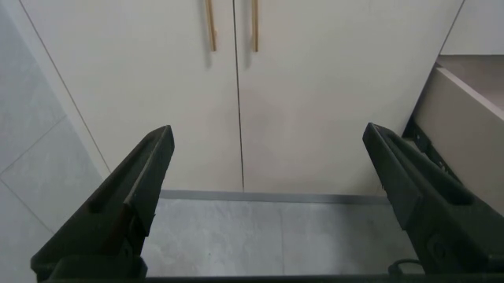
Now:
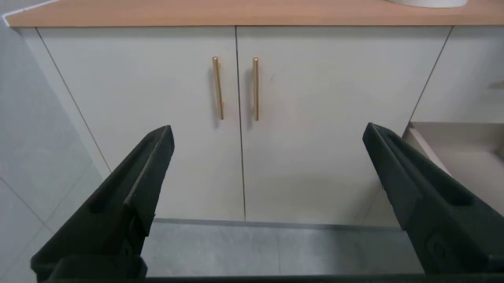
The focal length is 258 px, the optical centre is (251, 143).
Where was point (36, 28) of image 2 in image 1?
out of view
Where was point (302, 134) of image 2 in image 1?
[309, 76]
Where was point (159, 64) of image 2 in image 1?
out of view
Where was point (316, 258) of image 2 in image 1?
[323, 234]
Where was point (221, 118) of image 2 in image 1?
[213, 49]
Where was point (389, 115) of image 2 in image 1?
[414, 47]
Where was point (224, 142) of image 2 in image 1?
[218, 88]
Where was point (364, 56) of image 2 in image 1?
out of view
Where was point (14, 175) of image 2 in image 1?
out of view
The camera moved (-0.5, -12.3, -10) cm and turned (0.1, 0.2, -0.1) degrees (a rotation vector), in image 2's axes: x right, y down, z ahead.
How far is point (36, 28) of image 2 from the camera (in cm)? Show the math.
Same point in image 1: out of view, so can't triangulate
Depth by eye ≈ 50.7 cm
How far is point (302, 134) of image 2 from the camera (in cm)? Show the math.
Same point in image 1: (309, 76)
Lens distortion: small
Corrected for the turn = (309, 76) rotated by (-0.1, -0.2, 0.1) degrees = (308, 77)
Disparity in y = 77 − 134 = -57 px
Pixels from centre = 77 − 143 = -66 px
Depth = (focal length × move down − pixels from centre × move ahead) / disparity = (258 × (-12.3) − (-66) × (-10)) / (-57) = (-3173.4 − 660) / (-57) = -3833.4 / (-57) = 67.3 cm
